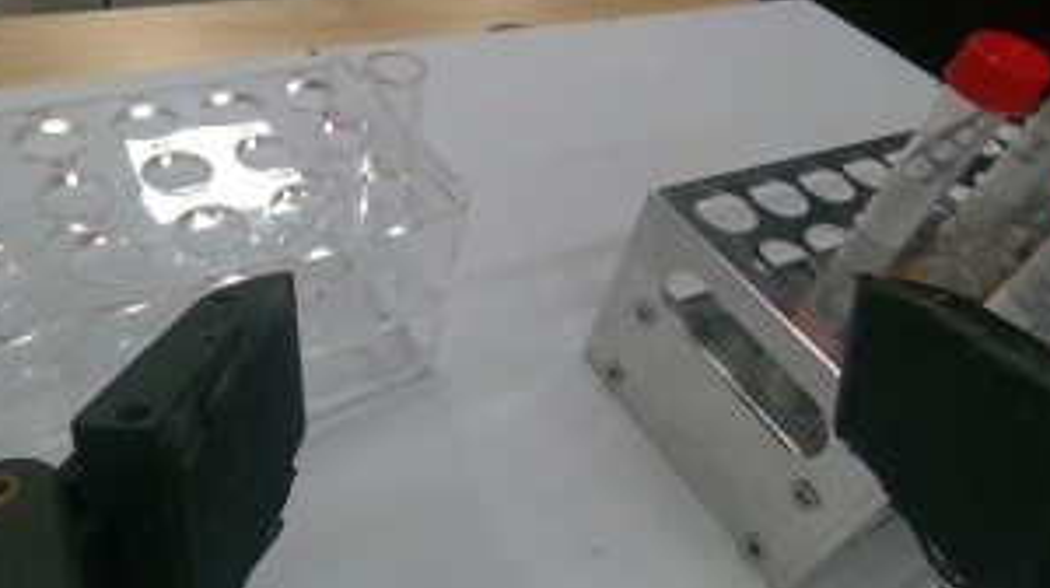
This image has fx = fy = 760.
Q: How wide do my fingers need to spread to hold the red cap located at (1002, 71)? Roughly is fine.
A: Something like 2 cm.
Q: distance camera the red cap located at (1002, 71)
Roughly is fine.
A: The depth is 18 cm.
